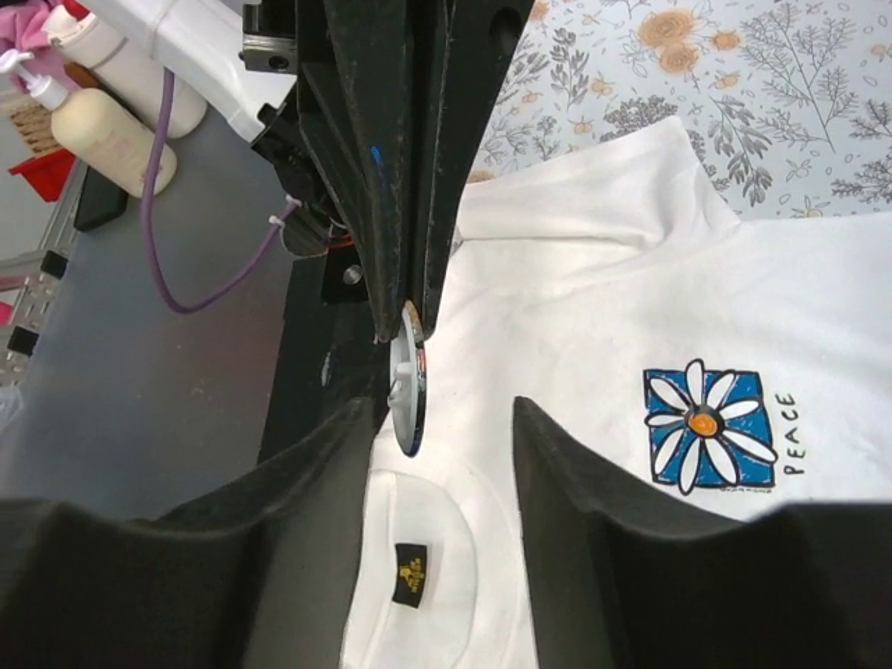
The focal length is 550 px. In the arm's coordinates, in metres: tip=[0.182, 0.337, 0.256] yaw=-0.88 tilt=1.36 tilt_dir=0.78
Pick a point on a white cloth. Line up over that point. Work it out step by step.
White cloth: at (711, 349)
Where the gripper would land: (441, 411)
Offset right in the image ≈ 0.098 m
Offset up in the image ≈ 0.108 m
Image right, in the arm's axes = (cos(yaw), sin(yaw)) = (cos(-0.88), sin(-0.88)) = (0.637, -0.771)
Image up, in the arm's axes = (-sin(yaw), cos(yaw)) = (0.771, 0.637)
Move = offset right × image right + offset up × image up = 0.098 × (0.637, -0.771) + 0.108 × (0.771, 0.637) = (0.146, -0.007) m
New position = tip + move = (0.182, 0.337) + (0.146, -0.007) = (0.328, 0.330) m
Distance to move = √(0.146² + (-0.007)²) = 0.146 m
Lined up to begin with (within 0.02 m)? 0.146 ≥ 0.02, so no
